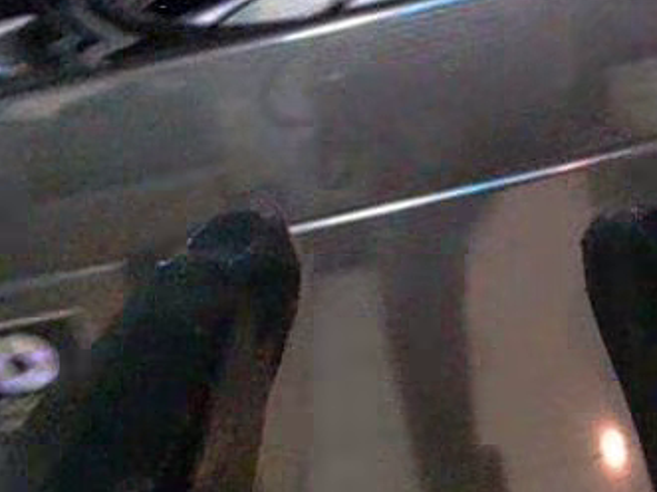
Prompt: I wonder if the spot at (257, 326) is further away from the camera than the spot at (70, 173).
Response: No

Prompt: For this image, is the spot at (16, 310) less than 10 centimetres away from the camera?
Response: No

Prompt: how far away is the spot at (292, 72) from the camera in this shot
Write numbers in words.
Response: Eighteen centimetres

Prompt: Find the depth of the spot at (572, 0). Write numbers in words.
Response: Eighteen centimetres

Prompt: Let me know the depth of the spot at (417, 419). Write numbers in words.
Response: Twenty-three centimetres

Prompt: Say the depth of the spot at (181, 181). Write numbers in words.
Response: Nineteen centimetres

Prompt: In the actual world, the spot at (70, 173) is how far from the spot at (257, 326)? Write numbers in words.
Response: Twelve centimetres

